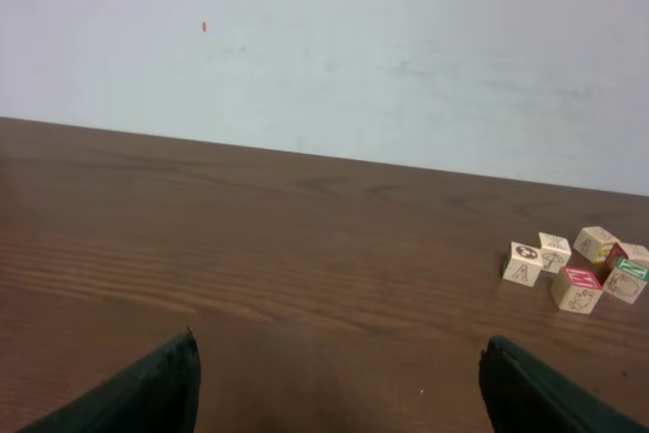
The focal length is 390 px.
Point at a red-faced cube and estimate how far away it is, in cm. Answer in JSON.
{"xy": [578, 289], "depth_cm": 35.5}
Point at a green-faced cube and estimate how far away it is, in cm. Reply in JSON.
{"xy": [627, 279], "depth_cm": 38.5}
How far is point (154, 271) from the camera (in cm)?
35.2
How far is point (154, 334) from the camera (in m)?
0.293
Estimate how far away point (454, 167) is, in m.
0.622
